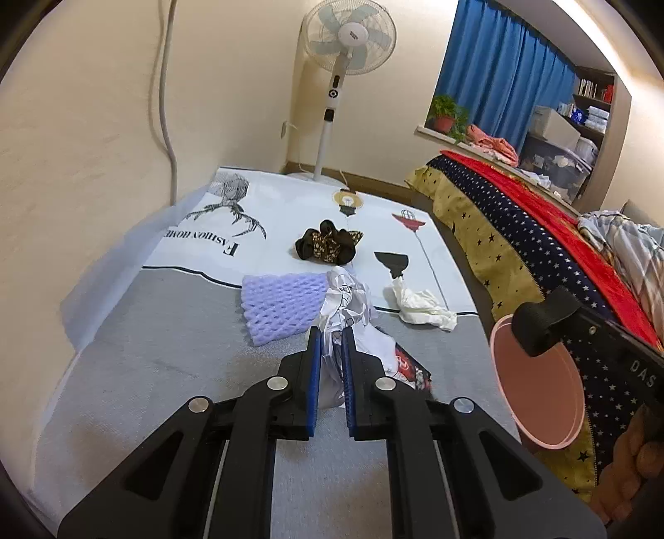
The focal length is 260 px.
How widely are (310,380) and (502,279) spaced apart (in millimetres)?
626

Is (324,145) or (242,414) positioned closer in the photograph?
(242,414)

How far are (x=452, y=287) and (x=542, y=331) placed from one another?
267 millimetres

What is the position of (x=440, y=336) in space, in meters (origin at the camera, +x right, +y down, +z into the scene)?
(0.135, 0.082, 0.289)

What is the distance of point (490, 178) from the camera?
0.683m

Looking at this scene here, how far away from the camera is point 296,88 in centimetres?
113.0

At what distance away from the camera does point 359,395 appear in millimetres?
74

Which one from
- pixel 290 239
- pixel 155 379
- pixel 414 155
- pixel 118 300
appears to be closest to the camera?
pixel 155 379

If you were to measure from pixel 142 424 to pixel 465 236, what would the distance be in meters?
0.866

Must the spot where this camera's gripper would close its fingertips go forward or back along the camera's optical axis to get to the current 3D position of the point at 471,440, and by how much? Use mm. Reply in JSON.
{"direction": "back", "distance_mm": 82}

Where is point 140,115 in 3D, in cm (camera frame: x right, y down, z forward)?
(-22.3, -18.1, 19.1)

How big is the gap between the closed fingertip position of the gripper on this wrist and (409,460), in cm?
8.8

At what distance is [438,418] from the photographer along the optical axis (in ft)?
0.212

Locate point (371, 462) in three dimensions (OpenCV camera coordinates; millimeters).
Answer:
(33, 158, 166)

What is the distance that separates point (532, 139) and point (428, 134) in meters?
1.435

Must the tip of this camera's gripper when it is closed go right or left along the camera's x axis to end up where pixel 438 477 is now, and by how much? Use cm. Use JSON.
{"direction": "right", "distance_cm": 2.4}

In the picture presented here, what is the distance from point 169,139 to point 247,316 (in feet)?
0.880

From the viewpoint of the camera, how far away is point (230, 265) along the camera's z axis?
1.028ft

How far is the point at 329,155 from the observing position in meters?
1.470

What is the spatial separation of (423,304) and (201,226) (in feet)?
1.108

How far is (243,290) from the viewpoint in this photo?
26.6cm

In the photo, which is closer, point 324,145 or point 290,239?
point 290,239

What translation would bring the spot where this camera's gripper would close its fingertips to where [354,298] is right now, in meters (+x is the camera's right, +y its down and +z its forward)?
(0.012, -0.020, 0.007)

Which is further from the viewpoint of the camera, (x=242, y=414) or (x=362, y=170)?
(x=362, y=170)

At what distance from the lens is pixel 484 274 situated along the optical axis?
0.603 m

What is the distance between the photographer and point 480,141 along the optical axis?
1.454 meters

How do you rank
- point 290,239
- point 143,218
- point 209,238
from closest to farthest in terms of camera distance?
point 143,218, point 209,238, point 290,239
